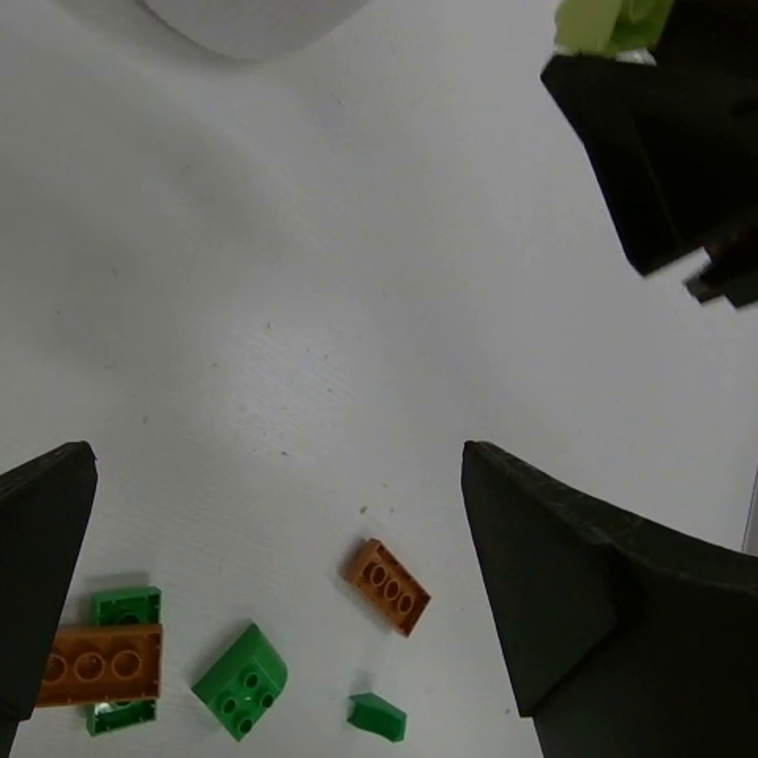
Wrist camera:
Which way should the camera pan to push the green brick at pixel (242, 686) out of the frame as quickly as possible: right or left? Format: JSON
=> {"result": "right"}
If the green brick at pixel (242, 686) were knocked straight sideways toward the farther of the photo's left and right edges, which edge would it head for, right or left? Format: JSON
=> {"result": "right"}
